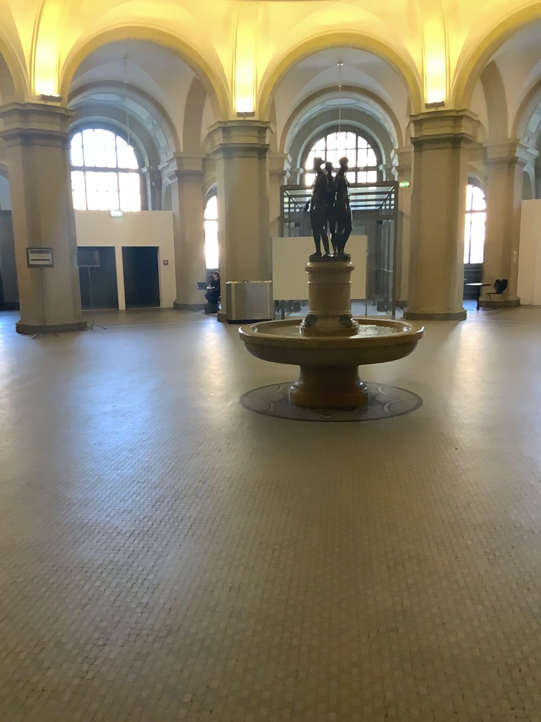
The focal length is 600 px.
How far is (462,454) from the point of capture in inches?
183

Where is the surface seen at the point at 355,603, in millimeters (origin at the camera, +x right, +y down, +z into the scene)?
(380, 1109, 2652)

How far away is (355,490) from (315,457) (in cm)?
70

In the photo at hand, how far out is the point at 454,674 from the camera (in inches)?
87.0

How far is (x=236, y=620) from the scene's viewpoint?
2.54m

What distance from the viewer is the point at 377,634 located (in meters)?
2.44

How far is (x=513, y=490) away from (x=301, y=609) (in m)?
1.99

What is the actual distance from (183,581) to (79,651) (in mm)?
613

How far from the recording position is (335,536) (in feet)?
10.9

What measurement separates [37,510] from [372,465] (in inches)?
91.4

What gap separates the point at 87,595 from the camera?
2.76 metres

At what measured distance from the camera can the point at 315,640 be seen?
7.88ft

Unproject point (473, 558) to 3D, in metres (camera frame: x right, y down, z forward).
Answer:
(1.04, 1.05, 3.06)

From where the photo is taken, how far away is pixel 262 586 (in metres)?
2.81

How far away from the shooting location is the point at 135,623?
8.32 ft

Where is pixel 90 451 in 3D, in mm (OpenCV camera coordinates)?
(-1438, 788, 4805)

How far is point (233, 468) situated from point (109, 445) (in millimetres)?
1188
